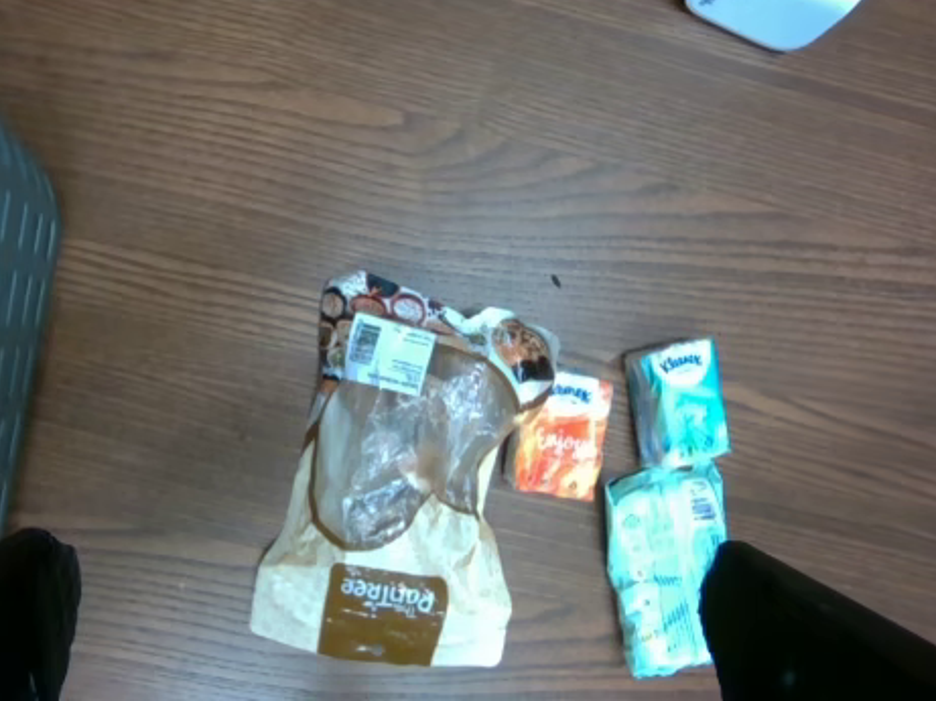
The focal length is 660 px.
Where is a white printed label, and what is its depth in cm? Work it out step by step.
Pixel: (388, 352)
Endpoints: (349, 344), (427, 365)
Apparent size = √((427 − 349)² + (365 − 344)²) = 81 px
Actual size ≈ 4.7 cm
Distance = focal length × actual size / apparent size = 660 × 4.7 / 81 = 38.3 cm
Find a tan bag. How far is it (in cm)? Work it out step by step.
Pixel: (378, 582)
Endpoints: (368, 660), (450, 310)
Apparent size = √((450 − 368)² + (660 − 310)²) = 359 px
Actual size ≈ 21.1 cm
Distance = focal length × actual size / apparent size = 660 × 21.1 / 359 = 38.8 cm
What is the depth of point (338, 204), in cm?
41.0
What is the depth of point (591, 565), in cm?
42.4
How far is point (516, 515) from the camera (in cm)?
41.9
